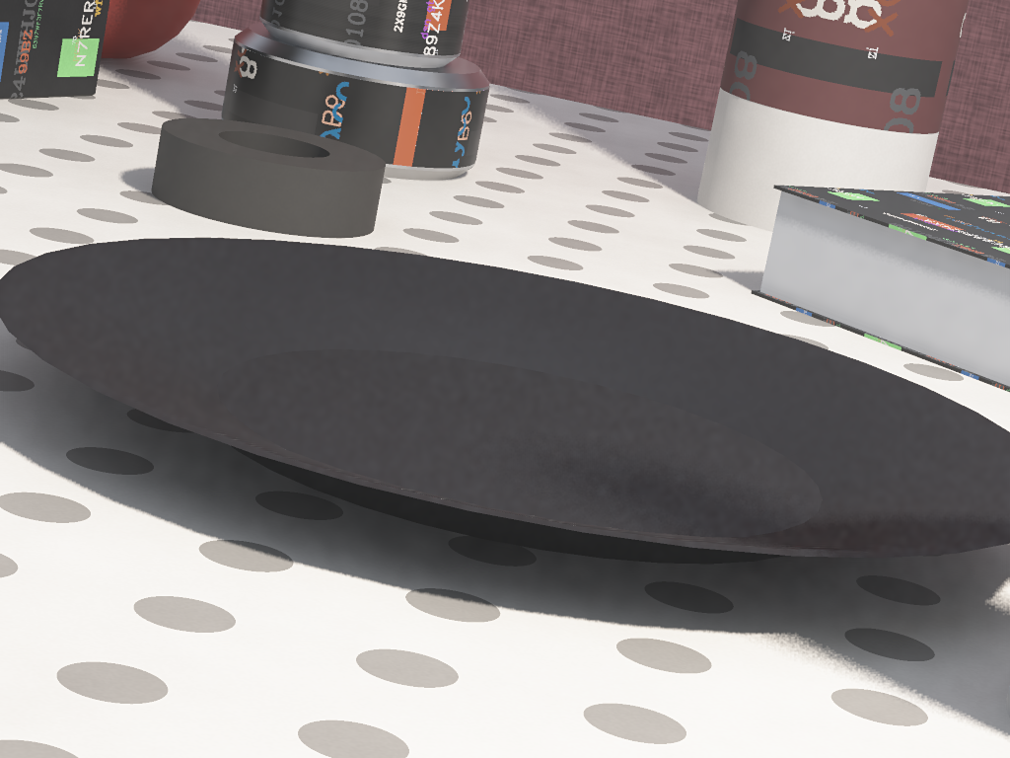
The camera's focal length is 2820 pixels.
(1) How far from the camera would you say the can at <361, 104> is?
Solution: 884 mm
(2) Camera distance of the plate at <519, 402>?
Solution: 617 mm
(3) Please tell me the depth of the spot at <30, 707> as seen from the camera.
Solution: 399 mm
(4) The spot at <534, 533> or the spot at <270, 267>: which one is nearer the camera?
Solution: the spot at <534, 533>
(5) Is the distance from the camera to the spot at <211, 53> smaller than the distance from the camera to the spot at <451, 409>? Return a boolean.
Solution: false
